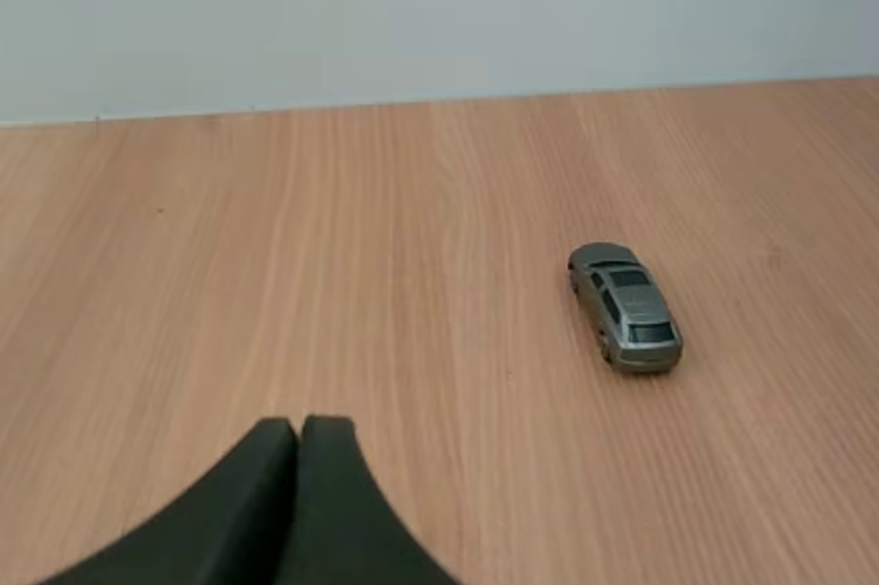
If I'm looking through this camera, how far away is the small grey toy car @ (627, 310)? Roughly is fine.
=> 0.30 metres
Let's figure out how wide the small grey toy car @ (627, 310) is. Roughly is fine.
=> 0.03 metres
